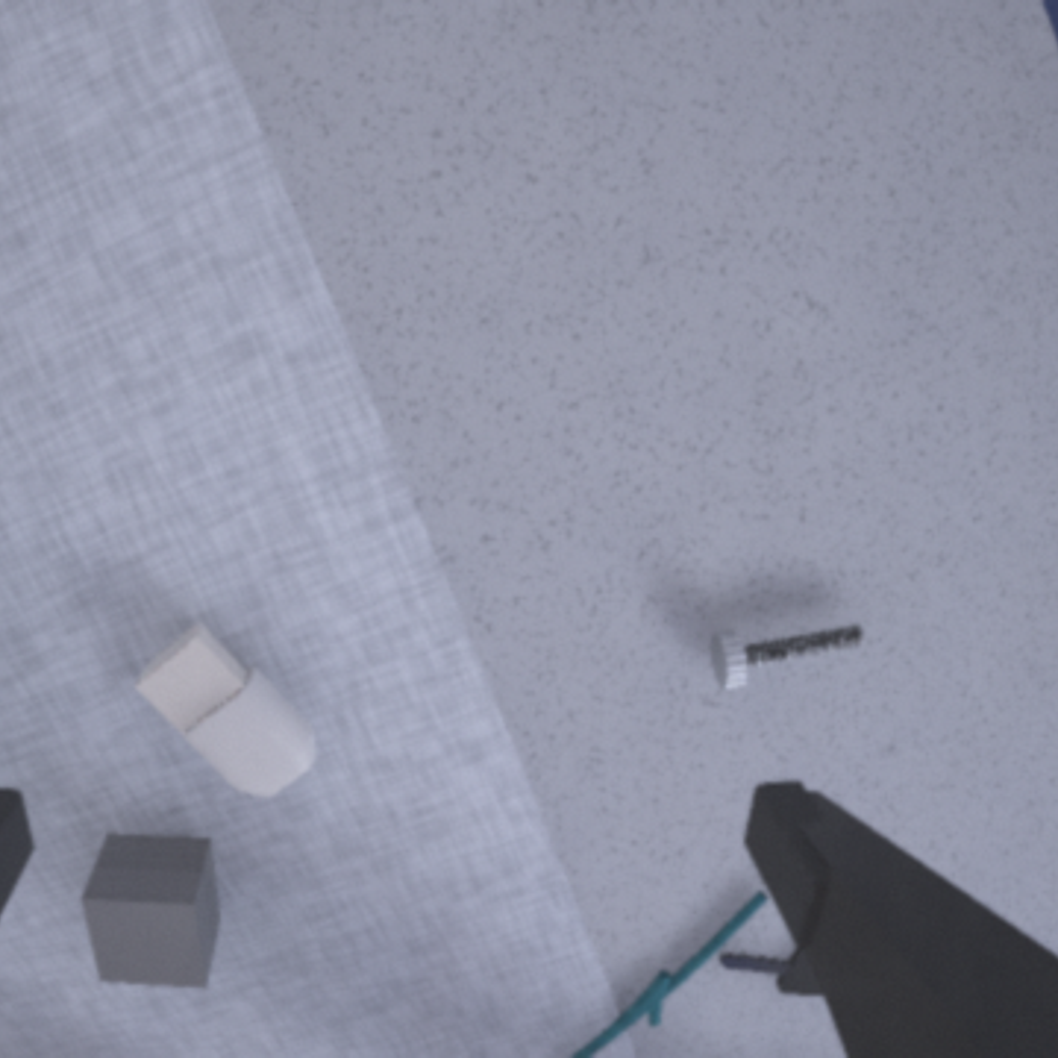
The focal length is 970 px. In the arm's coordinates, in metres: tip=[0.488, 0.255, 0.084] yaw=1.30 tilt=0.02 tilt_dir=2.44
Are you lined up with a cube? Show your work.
Cube: at (154, 909)
Where the gripper would land: (382, 559)
Gap right in the picture ~ -0.058 m
Gap up in the picture ~ -0.083 m
Picture right, in the arm's axes = (cos(yaw), sin(yaw)) = (cos(1.30), sin(1.30)) = (0.267, 0.964)
Picture up, in the arm's axes = (-sin(yaw), cos(yaw)) = (-0.964, 0.267)
Move = gap right * picture right + gap up * picture up = -0.058 * (0.267, 0.964) + (-0.083) * (-0.964, 0.267) = (0.065, -0.078) m
Goal = tip + move = (0.488, 0.255) + (0.065, -0.078) = (0.553, 0.177) m
Length of the move = sqrt(0.065**2 + (-0.078)**2) = 0.102 m
Lined up (within 0.02 m)? 0.102 >= 0.02, so no
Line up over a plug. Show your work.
Plug: at (230, 715)
Where the gripper would land: (382, 559)
Gap right in the picture ~ -0.036 m
Gap up in the picture ~ -0.034 m
Picture right, in the arm's axes = (cos(yaw), sin(yaw)) = (cos(1.30), sin(1.30)) = (0.267, 0.964)
Picture up, in the arm's axes = (-sin(yaw), cos(yaw)) = (-0.964, 0.267)
Move = gap right * picture right + gap up * picture up = -0.036 * (0.267, 0.964) + (-0.034) * (-0.964, 0.267) = (0.023, -0.044) m
Goal = tip + move = (0.488, 0.255) + (0.023, -0.044) = (0.511, 0.211) m
Length of the move = sqrt(0.023**2 + (-0.044)**2) = 0.050 m
Lined up before moving (within 0.02 m)? 0.050 >= 0.02, so no
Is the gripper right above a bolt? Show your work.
Bolt: at (739, 656)
Where the gripper would land: (382, 559)
Gap right in the picture ~ 0.087 m
Gap up in the picture ~ -0.022 m
Picture right, in the arm's axes = (cos(yaw), sin(yaw)) = (cos(1.30), sin(1.30)) = (0.267, 0.964)
Picture up, in the arm's axes = (-sin(yaw), cos(yaw)) = (-0.964, 0.267)
Move = gap right * picture right + gap up * picture up = 0.087 * (0.267, 0.964) + (-0.022) * (-0.964, 0.267) = (0.044, 0.078) m
Goal = tip + move = (0.488, 0.255) + (0.044, 0.078) = (0.532, 0.333) m
Length of the move = sqrt(0.044**2 + 0.078**2) = 0.090 m
Lined up (within 0.02 m)? 0.090 >= 0.02, so no
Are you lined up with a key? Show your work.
Key: at (783, 971)
Where the gripper would land: (382, 559)
Gap right in the picture ~ 0.128 m
Gap up in the picture ~ -0.142 m
Picture right, in the arm's axes = (cos(yaw), sin(yaw)) = (cos(1.30), sin(1.30)) = (0.267, 0.964)
Picture up, in the arm's axes = (-sin(yaw), cos(yaw)) = (-0.964, 0.267)
Move = gap right * picture right + gap up * picture up = 0.128 * (0.267, 0.964) + (-0.142) * (-0.964, 0.267) = (0.171, 0.085) m
Goal = tip + move = (0.488, 0.255) + (0.171, 0.085) = (0.659, 0.340) m
Length of the move = sqrt(0.171**2 + 0.085**2) = 0.191 m
Lined up (within 0.02 m)? 0.191 >= 0.02, so no
